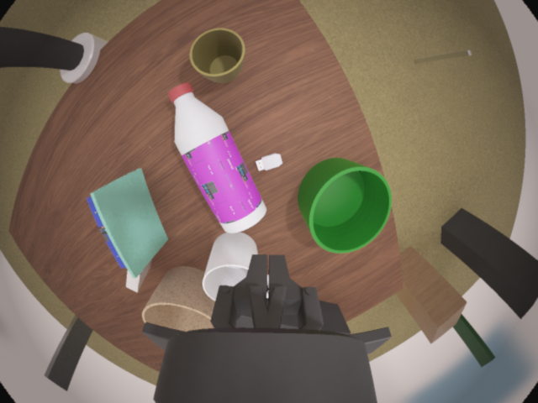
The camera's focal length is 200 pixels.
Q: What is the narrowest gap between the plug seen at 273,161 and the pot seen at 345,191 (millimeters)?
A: ~41 mm
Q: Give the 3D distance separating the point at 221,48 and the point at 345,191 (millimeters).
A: ~278 mm
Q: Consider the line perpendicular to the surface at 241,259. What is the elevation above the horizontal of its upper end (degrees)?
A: ~2 deg
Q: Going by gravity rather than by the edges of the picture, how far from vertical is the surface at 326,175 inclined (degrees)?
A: ~1 deg
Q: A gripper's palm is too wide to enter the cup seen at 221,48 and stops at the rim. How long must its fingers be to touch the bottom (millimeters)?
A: ~71 mm
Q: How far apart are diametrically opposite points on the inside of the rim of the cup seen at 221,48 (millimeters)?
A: ~52 mm
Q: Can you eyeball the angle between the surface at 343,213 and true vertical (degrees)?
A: ~90 deg
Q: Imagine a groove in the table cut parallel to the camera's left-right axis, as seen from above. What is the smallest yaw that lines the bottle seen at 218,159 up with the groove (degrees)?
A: ~67 deg
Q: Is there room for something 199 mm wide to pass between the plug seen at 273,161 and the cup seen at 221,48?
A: no
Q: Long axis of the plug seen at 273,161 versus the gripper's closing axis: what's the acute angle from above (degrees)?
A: ~17 deg
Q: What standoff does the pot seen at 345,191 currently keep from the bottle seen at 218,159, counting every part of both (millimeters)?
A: ~50 mm
